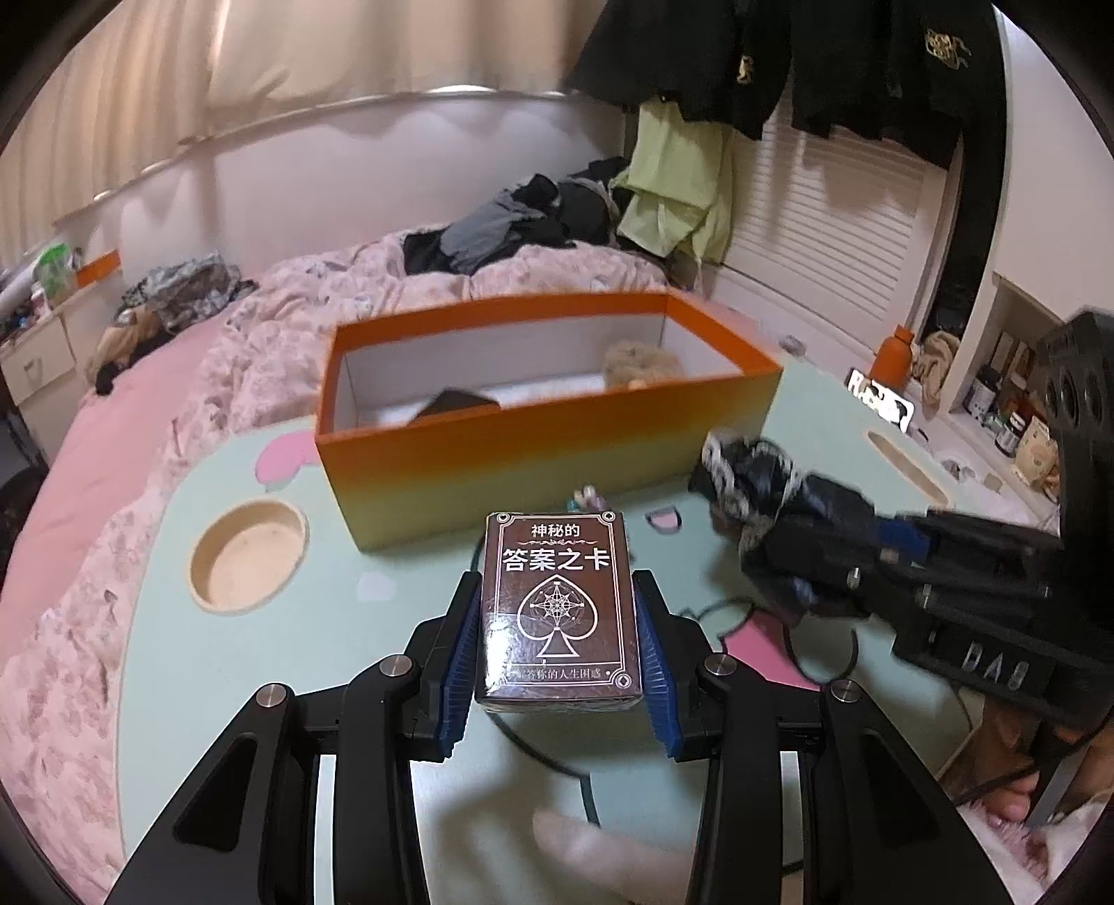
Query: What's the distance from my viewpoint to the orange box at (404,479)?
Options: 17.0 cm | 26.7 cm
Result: 17.0 cm
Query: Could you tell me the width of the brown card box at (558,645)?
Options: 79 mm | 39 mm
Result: 39 mm
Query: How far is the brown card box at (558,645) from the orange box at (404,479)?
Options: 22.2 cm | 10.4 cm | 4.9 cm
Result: 10.4 cm
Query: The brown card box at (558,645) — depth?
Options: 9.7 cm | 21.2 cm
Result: 9.7 cm
